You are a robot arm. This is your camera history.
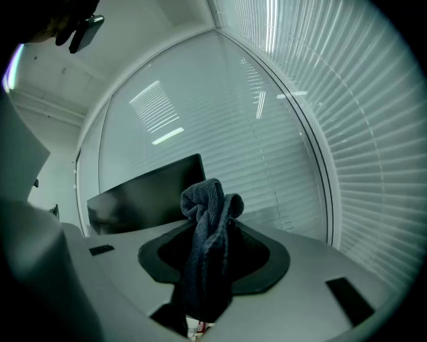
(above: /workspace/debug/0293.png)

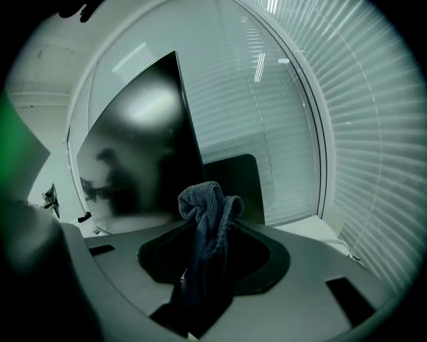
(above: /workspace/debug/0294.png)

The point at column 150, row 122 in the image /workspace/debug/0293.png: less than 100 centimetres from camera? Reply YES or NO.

YES.

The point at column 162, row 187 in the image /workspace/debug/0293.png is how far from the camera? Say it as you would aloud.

Sixteen centimetres.

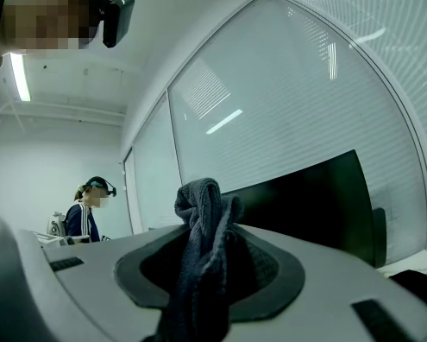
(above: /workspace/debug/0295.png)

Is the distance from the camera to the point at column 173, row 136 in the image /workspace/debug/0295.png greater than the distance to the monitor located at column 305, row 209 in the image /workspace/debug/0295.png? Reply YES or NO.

YES.

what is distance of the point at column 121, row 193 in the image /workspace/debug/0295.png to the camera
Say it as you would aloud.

Two hundred forty-two centimetres.

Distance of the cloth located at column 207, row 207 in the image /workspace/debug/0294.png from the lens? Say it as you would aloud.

Nine centimetres.

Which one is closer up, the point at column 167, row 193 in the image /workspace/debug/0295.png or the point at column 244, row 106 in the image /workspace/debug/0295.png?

The point at column 244, row 106 in the image /workspace/debug/0295.png.

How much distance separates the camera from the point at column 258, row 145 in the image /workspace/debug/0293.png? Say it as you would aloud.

Thirty centimetres.

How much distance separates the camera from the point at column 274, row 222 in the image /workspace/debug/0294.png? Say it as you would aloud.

Thirty-two centimetres.

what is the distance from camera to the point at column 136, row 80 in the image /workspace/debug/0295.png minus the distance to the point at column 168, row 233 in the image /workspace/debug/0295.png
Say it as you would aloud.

One hundred seventy-nine centimetres.

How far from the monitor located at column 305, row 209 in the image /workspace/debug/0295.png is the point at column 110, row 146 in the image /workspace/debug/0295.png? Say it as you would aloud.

Three hundred forty centimetres.

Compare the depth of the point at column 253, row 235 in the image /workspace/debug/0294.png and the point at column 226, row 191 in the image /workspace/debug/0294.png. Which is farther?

The point at column 226, row 191 in the image /workspace/debug/0294.png.

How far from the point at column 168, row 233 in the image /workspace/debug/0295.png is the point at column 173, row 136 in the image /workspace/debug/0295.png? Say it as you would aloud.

One hundred seven centimetres.

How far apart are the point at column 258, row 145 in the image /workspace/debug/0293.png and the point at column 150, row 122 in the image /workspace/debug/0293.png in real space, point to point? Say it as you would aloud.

Fifty centimetres.

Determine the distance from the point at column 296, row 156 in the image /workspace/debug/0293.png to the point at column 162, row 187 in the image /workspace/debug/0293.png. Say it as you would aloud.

Thirty-seven centimetres.

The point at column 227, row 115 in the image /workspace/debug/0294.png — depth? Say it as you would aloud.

Twenty-eight centimetres.

